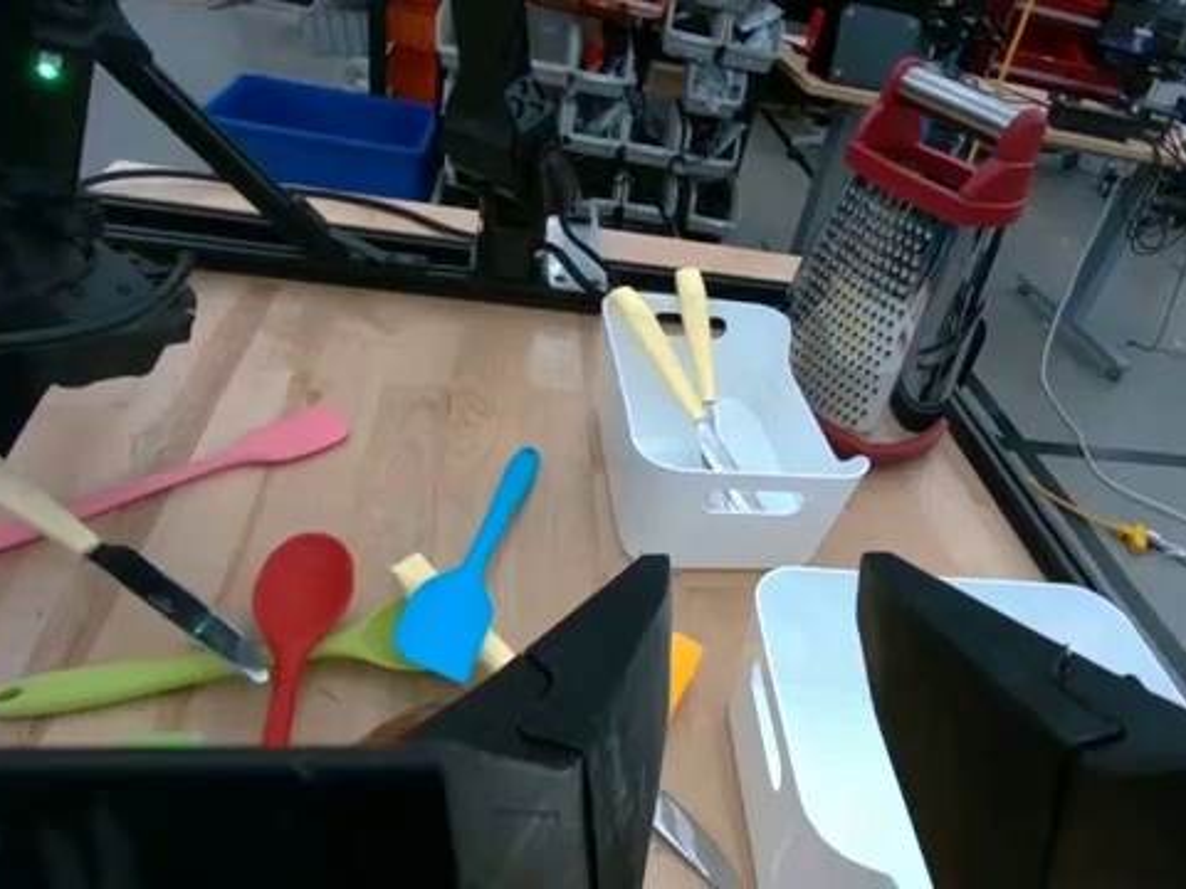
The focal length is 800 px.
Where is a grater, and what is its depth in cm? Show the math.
Position in the image: (888, 285)
Endpoints: (818, 233), (980, 294)
Span in pixels = sqrt((980 - 818)^2 + (294 - 233)^2) = 173 px
Actual span: about 12.1 cm
Distance = focal length * actual span / span in pixels = 800 * 12.1 / 173 = 56.0 cm
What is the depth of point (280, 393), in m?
0.520
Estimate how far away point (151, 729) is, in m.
0.329
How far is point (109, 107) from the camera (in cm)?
290.4
